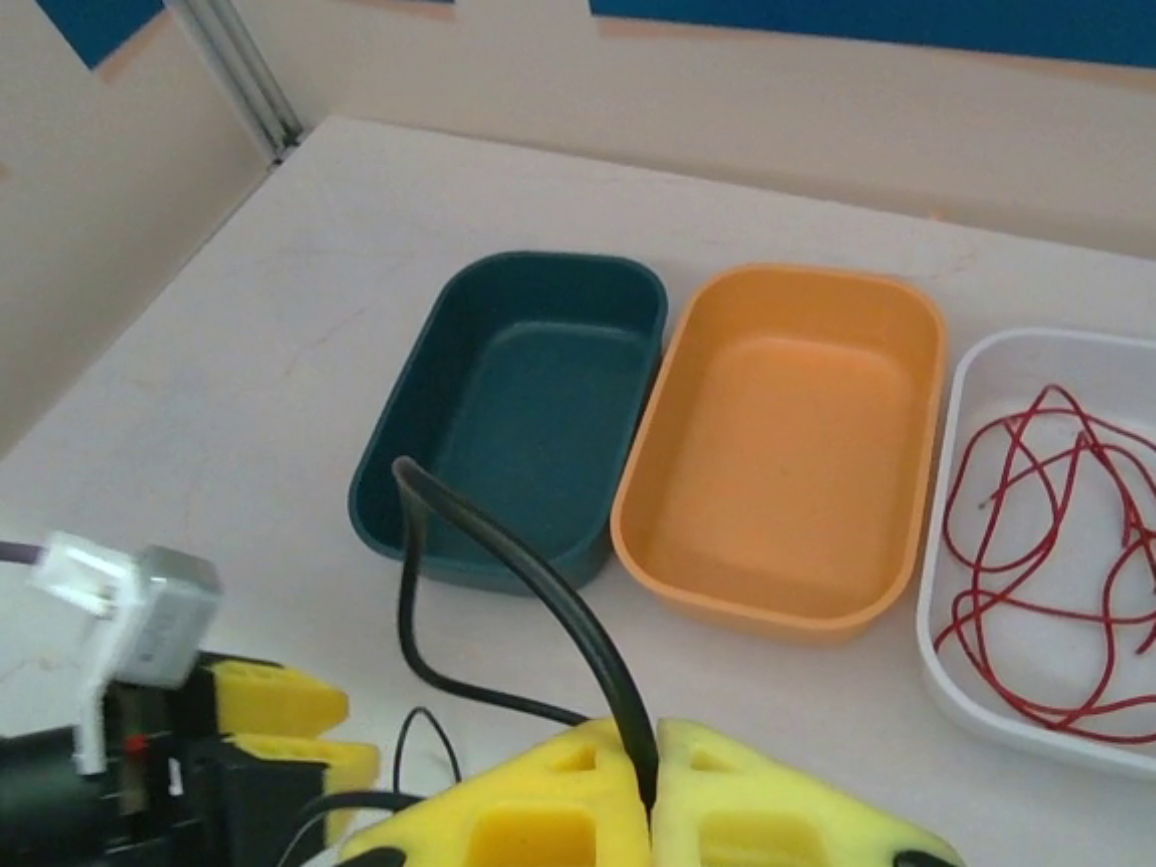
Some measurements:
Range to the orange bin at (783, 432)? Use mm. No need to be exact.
525

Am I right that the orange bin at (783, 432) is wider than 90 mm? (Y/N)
Y

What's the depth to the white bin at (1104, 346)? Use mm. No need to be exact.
455

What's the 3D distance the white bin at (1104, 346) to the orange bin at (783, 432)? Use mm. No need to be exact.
194

